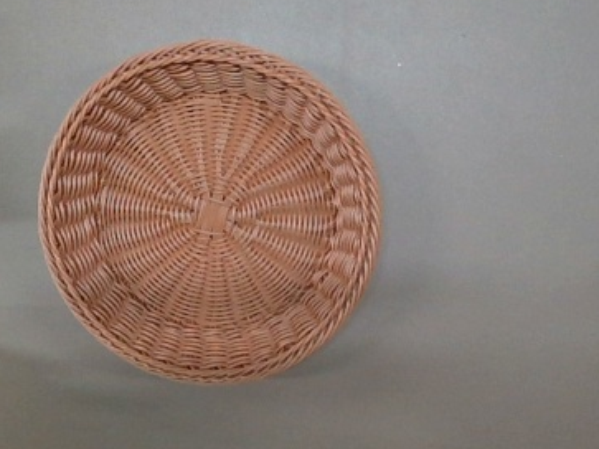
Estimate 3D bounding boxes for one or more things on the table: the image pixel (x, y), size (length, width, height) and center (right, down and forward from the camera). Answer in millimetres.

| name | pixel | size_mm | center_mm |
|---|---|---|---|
| round wicker basket | [210, 210] | [283, 283, 56] | [-78, -7, 574] |

